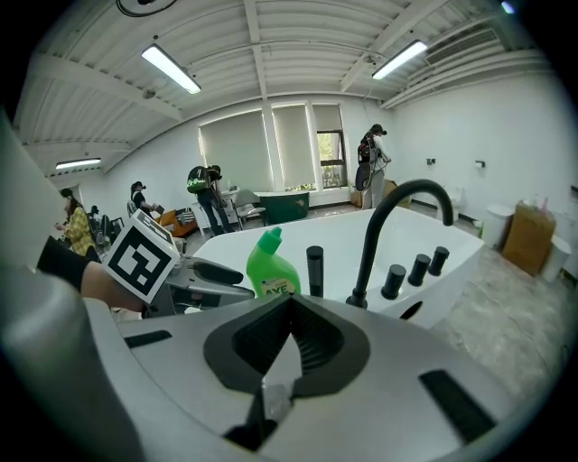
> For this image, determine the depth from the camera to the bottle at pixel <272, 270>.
Roughly 202 millimeters
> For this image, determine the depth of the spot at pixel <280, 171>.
Roughly 2922 millimeters
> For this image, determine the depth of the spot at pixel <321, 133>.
Roughly 2861 millimeters
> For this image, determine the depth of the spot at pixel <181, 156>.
Roughly 2479 millimeters
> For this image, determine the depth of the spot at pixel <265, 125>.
Roughly 2525 millimeters
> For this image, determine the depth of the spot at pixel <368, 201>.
Roughly 2114 millimeters
